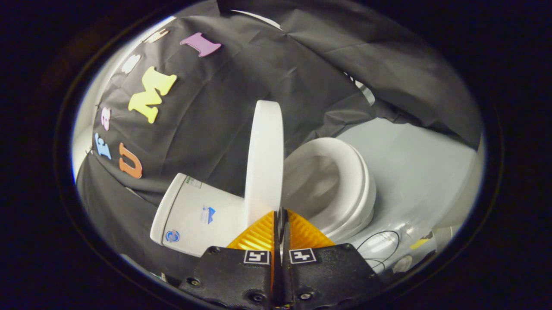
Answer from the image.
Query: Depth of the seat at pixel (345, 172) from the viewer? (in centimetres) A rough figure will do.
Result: 28 centimeters
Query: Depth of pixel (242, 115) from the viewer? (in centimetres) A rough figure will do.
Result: 91 centimeters
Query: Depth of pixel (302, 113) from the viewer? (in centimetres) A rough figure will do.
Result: 100 centimeters
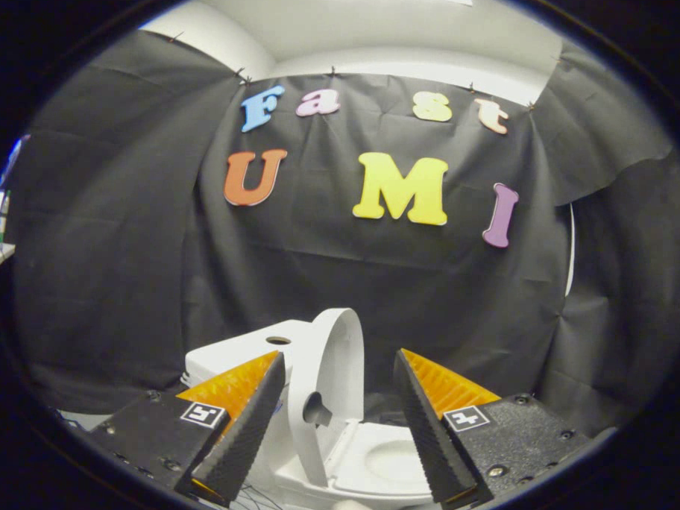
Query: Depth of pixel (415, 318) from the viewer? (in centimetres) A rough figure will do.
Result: 101 centimeters
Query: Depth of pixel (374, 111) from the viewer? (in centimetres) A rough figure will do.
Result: 105 centimeters
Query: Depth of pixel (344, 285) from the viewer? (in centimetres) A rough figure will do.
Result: 106 centimeters
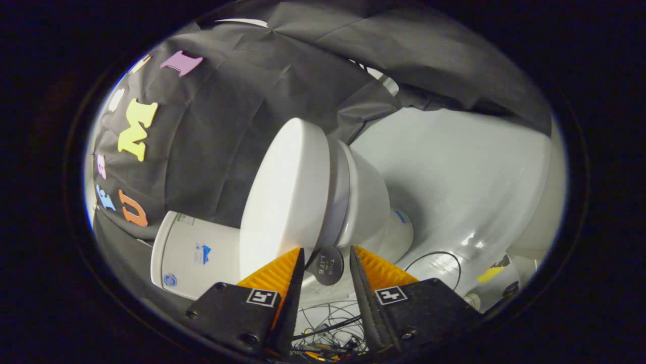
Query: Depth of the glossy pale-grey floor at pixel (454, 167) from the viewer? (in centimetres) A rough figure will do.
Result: 46 centimeters
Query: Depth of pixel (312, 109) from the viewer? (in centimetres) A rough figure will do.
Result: 89 centimeters
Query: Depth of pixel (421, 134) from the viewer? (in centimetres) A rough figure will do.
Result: 64 centimeters
